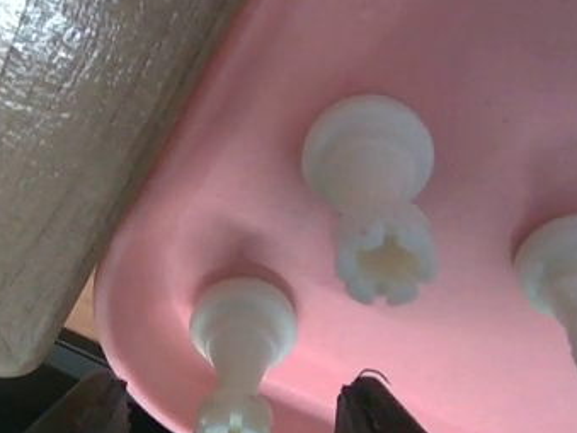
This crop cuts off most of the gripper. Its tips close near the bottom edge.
Which direction, left or right, aligns the end effector with the pink tray @ (545, 58)? Answer in JSON.
Answer: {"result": "right"}
Along the approach direction, how far is the pink tray @ (545, 58) past the fingertips? (in m) Answer in JSON.
Answer: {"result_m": 0.014}
